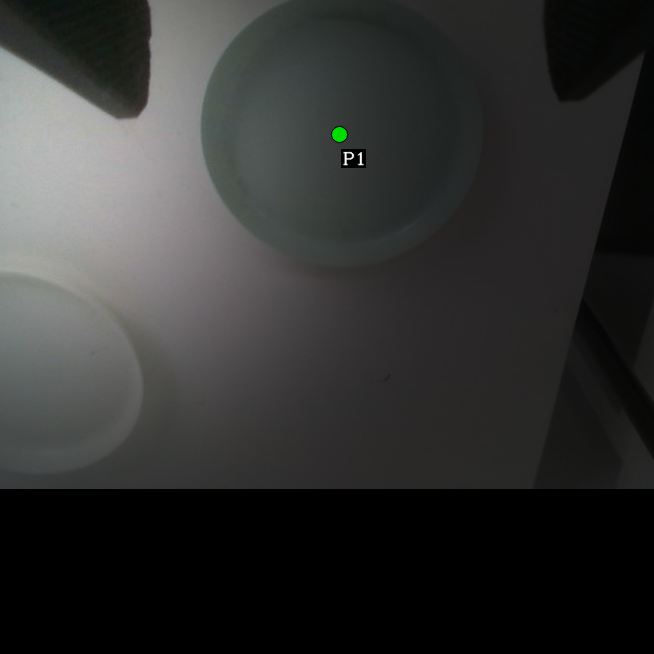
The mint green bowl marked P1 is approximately 185 millimeters in width.
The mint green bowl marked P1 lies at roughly 446 millimeters from the camera.
